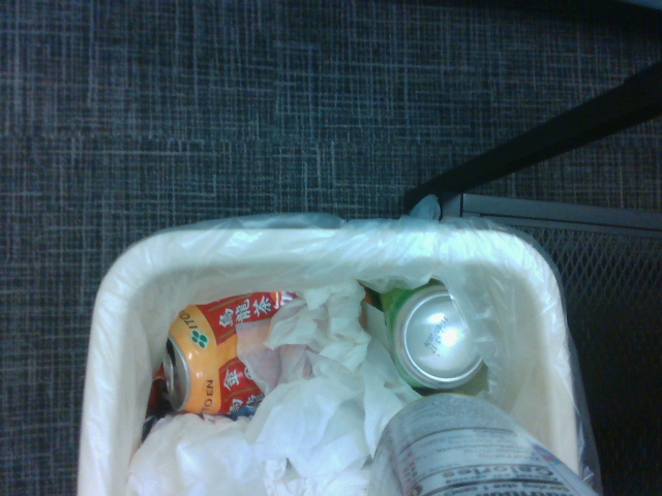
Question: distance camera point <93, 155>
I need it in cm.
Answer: Its depth is about 59.3 centimeters.

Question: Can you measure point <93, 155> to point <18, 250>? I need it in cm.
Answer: It comes to 11.0 centimeters.

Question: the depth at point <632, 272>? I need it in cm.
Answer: 64.8 centimeters or so.

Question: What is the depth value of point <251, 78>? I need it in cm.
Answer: About 62.5 centimeters from the camera.

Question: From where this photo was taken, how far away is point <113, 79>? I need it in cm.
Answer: Estimated at 59.9 centimeters.

